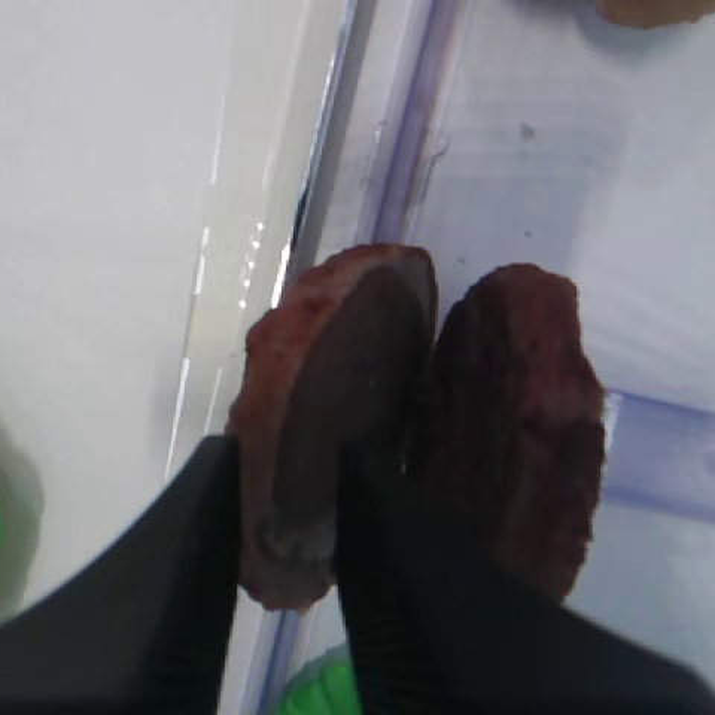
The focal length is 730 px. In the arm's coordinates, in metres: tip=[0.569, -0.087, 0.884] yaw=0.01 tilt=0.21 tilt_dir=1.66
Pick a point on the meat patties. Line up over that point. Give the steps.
Meat patties: pixel (334, 419)
Spot straight below the gripper: (288, 465)
Offset right in the picture ≈ 0.009 m
Offset up in the picture ≈ 0.004 m
Picture right, in the arm's axes = (cos(yaw), sin(yaw)) = (cos(0.01), sin(0.01)) = (1.000, 0.010)
Picture up, in the arm's axes = (-sin(yaw), cos(yaw)) = (-0.010, 1.000)
Move = offset right × picture right + offset up × picture up = 0.009 × (1.000, 0.010) + 0.004 × (-0.010, 1.000) = (0.009, 0.004) m
Target = tip + move = (0.569, -0.087) + (0.009, 0.004) = (0.578, -0.083) m
Distance to move = √(0.009² + 0.004²) = 0.010 m
Lined up already (within 0.02 m)? 0.010 < 0.02, so yes
